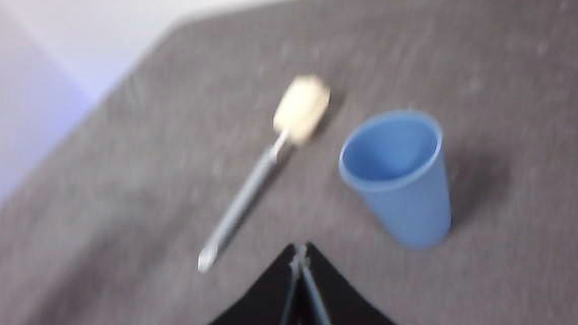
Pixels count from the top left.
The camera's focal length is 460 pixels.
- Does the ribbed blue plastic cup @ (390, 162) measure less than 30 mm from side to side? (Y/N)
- N
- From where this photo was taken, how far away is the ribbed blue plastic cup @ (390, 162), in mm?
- Around 419 mm.
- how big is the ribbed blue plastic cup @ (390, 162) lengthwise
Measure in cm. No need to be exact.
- Probably 12 cm.
